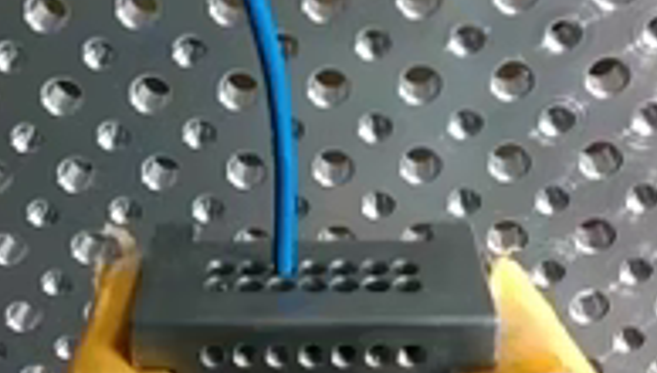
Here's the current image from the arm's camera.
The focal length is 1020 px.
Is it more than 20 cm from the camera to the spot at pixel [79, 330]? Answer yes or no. yes
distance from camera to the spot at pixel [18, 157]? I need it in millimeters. Somewhere near 236 mm.
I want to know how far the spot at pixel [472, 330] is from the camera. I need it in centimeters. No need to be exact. 11 cm, roughly.
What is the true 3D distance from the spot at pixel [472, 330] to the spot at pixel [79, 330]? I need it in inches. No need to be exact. The distance is about 7 in.
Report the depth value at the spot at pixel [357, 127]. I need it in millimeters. That's 230 mm.
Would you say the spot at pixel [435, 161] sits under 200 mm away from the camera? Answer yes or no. no
